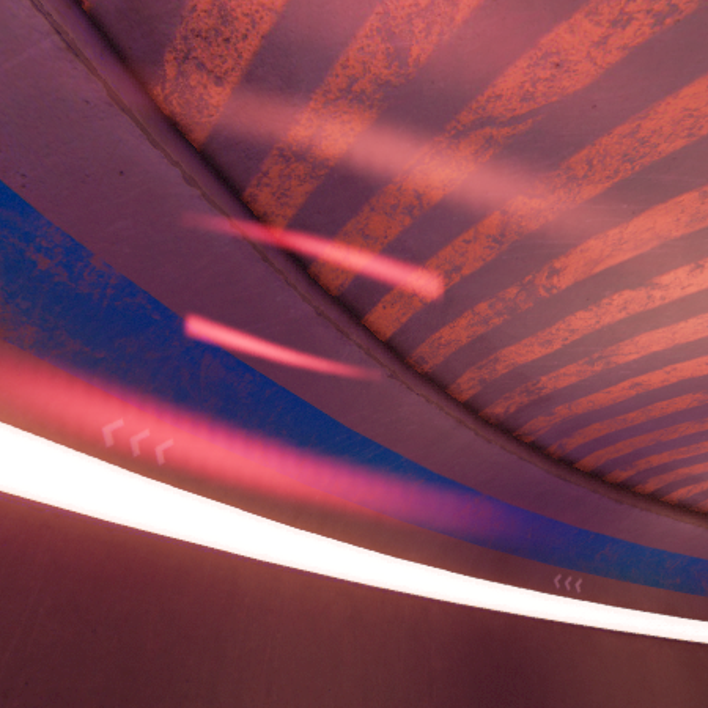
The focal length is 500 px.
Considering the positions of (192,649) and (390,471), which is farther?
(390,471)

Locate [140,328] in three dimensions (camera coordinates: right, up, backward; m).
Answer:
(-3.13, 0.39, -7.05)

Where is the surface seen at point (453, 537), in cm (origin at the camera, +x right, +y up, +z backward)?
(271, -508, -1517)

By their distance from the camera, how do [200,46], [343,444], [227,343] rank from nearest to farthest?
[200,46] → [227,343] → [343,444]

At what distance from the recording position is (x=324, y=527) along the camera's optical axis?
11.6m

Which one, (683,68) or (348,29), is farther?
(683,68)

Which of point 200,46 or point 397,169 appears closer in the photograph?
point 200,46

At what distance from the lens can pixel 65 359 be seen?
6.47 m

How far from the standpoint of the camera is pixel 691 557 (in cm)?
2113

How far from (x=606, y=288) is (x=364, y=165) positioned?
16.8 ft

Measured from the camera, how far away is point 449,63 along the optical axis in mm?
5521

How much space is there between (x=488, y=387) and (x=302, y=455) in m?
4.65

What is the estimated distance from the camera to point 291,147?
20.5ft

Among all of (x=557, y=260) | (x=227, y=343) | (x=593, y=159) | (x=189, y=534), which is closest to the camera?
(x=593, y=159)

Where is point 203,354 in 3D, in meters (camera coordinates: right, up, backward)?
(-2.46, 0.00, -7.97)

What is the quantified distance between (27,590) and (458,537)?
457 inches

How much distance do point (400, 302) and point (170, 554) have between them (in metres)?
5.85

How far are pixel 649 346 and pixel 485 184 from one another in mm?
6037

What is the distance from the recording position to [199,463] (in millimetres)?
8755

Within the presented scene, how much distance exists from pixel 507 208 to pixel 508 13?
2.84 meters

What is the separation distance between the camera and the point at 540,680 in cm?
1685

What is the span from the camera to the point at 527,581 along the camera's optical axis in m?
17.5

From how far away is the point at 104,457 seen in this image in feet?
23.9
